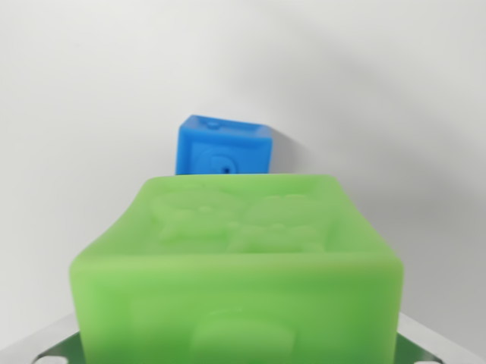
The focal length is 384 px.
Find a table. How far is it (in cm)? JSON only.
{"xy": [84, 98], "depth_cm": 26.2}
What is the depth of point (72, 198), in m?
0.282
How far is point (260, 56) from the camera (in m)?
0.253
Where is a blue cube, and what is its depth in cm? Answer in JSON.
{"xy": [222, 146], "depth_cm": 22.0}
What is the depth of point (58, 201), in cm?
28.3
